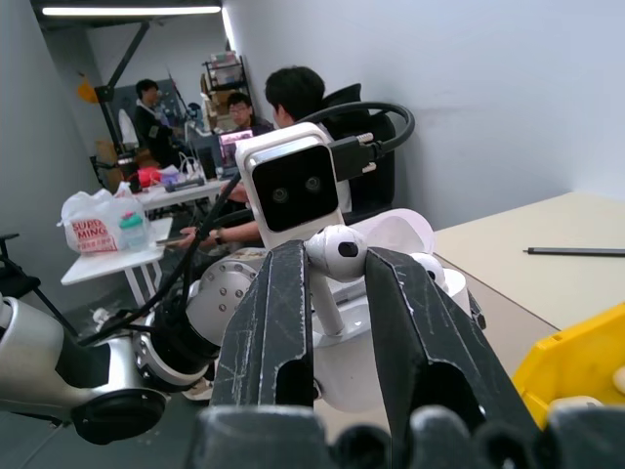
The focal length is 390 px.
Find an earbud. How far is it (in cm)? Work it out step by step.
Position in the image: (337, 249)
Opposite edges: (329, 226), (347, 280)
Apparent size = sqrt((347 - 329)^2 + (280 - 226)^2) = 57 px
True size: about 1.5 cm
Depth = focal length * true size / apparent size = 390 * 1.5 / 57 = 10.3 cm
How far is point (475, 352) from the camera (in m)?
0.062
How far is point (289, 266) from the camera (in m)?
0.080
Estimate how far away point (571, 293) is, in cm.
49.8
